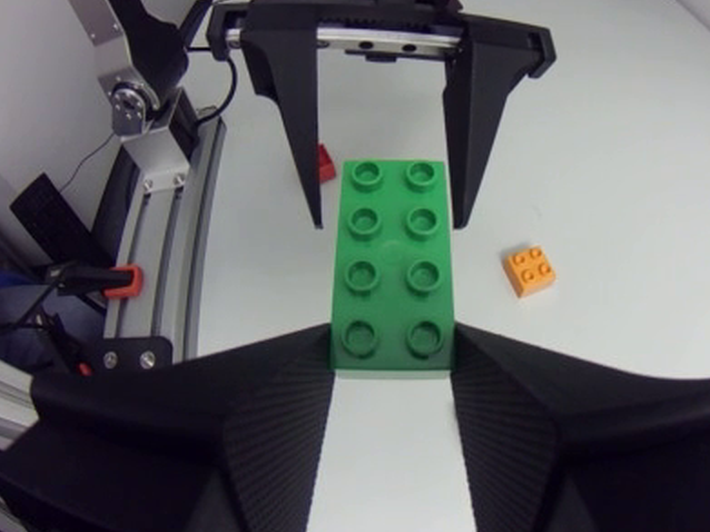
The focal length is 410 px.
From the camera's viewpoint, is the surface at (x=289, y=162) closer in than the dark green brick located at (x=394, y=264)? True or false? False.
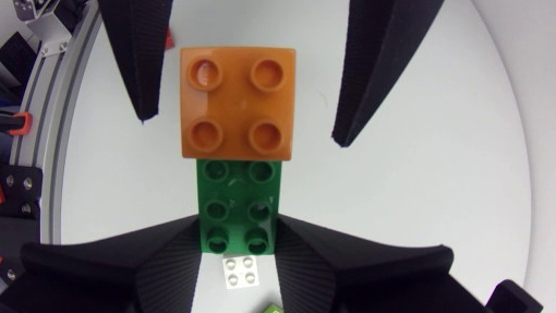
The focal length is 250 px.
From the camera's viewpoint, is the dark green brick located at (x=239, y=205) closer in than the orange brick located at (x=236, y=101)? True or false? False.
